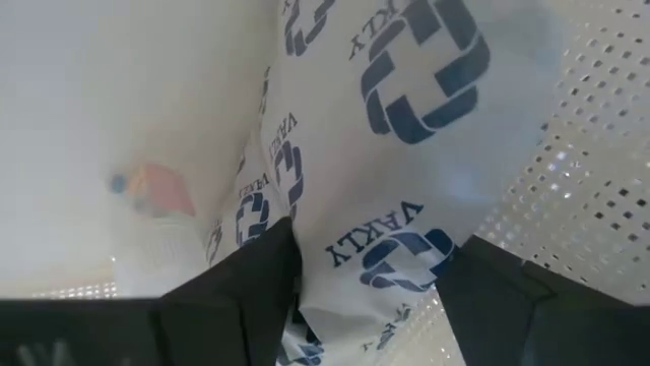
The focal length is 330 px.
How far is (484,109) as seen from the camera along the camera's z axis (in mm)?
70

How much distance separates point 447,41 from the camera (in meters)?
0.072

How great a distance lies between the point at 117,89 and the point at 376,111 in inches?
4.23

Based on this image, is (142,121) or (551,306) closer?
(551,306)

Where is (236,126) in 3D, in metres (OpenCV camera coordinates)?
(-0.046, -0.029, 0.168)

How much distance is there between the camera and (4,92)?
0.362 ft

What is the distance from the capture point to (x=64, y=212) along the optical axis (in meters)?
0.147

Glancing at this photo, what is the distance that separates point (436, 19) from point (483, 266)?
0.056 meters

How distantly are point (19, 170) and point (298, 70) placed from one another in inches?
4.58

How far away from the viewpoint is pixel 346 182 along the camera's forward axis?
3.33 inches

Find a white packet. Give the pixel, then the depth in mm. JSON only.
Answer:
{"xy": [386, 153], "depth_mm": 78}

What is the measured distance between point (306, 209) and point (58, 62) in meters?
0.103

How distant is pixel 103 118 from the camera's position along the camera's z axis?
13.2 cm

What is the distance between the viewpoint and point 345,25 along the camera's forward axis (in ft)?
0.310

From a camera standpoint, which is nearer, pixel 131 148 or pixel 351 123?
pixel 351 123

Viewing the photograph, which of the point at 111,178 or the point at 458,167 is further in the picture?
the point at 111,178

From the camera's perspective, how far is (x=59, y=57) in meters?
0.112

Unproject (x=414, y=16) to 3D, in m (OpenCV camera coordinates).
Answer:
(0.021, -0.039, 0.076)
